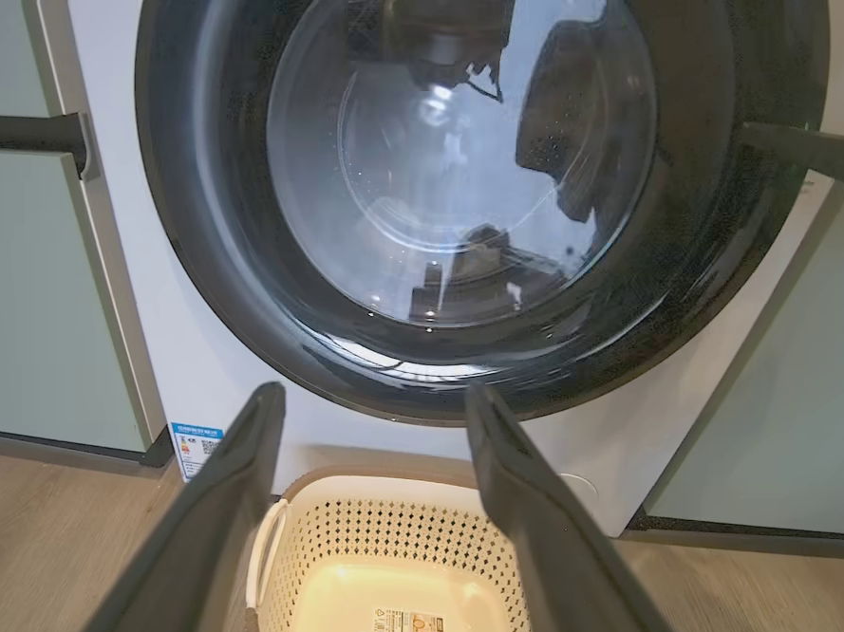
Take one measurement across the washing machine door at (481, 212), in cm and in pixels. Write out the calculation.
Physical span ~ 48.0 cm
Edge pixels: (159, 212), (786, 212)
Span in pixels = 786 - 159 = 627 px
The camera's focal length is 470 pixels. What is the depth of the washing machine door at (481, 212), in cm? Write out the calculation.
Distance from the camera = focal length * physical span / span in pixels = 470 * 48.0 / 627 = 36.0 cm
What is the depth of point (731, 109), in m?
0.308
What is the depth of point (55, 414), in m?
0.594
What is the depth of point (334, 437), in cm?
55.9
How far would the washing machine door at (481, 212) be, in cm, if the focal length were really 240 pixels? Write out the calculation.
Distance from the camera = focal length * physical span / span in pixels = 240 * 48.0 / 627 = 18.4 cm
